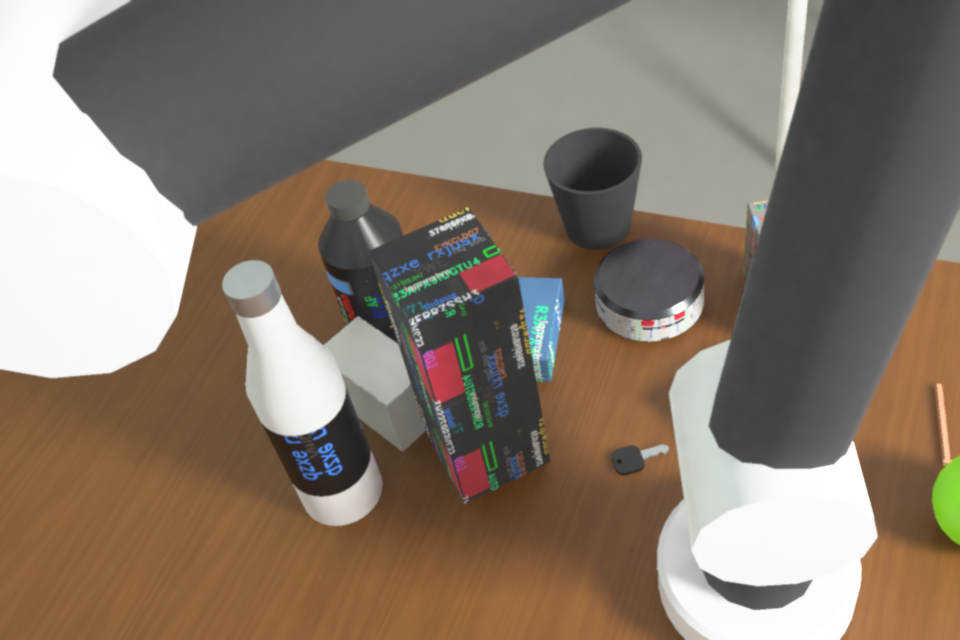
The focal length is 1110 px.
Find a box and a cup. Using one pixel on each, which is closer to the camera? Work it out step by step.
Box: at (377, 382), depth ≈ 79.7 cm
Cup: at (594, 171), depth ≈ 94.0 cm
Comparison: 79.7 < 94.0
Closer to the camera: box
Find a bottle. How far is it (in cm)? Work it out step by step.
Pixel: (302, 402)
Opposite edges: (257, 412), (339, 371)
Size in the image = √((339 − 257)² + (412 − 371)²) = 92 px
Actual size ≈ 5.7 cm
Distance = focal length × actual size ÷ size in the image = 1110 × 5.7 ÷ 92 = 68.8 cm
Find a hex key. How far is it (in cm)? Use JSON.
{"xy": [942, 425], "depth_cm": 77.0}
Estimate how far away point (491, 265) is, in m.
0.658
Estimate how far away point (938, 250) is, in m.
0.454
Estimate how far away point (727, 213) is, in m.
1.887
